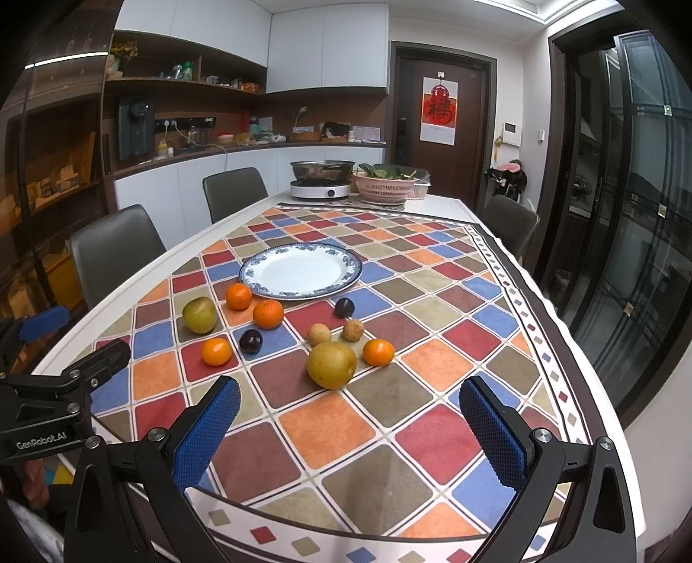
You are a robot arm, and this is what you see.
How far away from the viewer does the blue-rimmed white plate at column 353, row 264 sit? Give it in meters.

0.476 m

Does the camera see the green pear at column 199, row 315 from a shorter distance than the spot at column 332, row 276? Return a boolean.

True

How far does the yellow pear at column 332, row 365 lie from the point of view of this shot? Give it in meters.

0.238 m

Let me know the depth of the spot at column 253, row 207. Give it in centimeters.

90.1 cm

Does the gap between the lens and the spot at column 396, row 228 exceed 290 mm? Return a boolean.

True

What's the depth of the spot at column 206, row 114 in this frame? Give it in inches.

56.8 in

